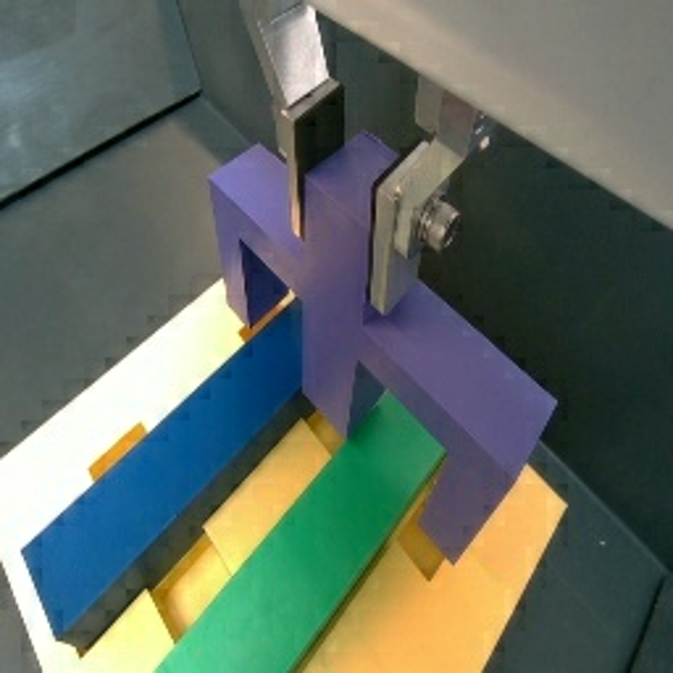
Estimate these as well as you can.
Question: From where this photo was taken, how far away is pixel (138, 337), in millimeters? Reply in plain English.
Answer: Maybe 324 millimeters.

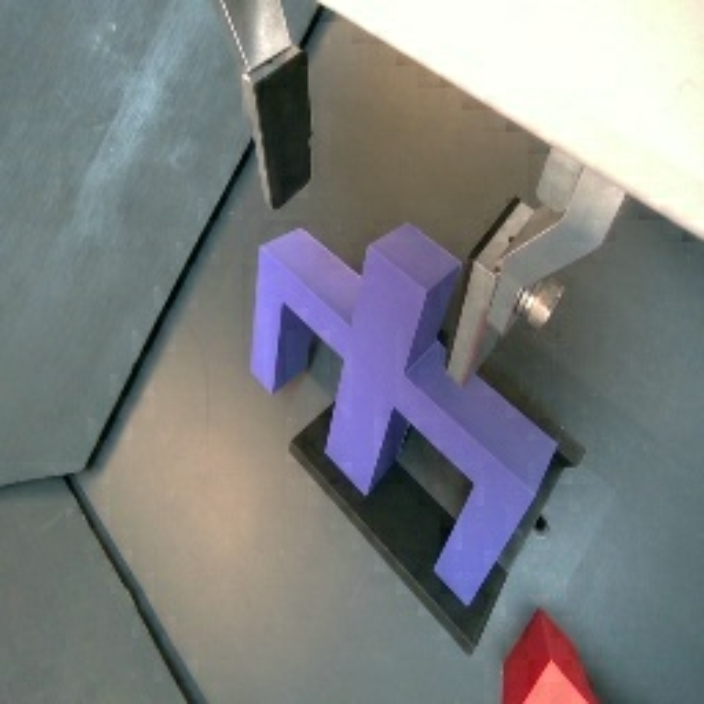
Question: From where this photo was taken, how far away is pixel (160, 314), in millimeters? Reply in plain English.
Answer: Maybe 339 millimeters.

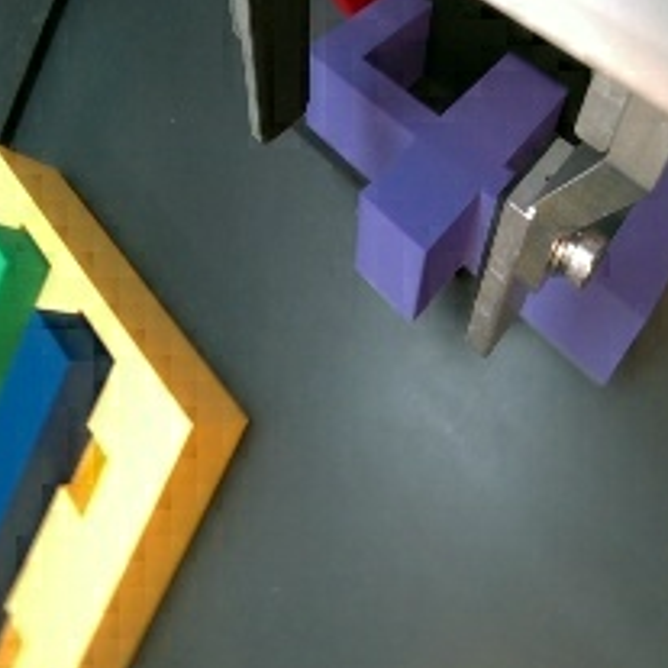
Question: From where this photo was taken, how far away is pixel (95, 266), in millimeters? Reply in plain English.
Answer: Maybe 316 millimeters.

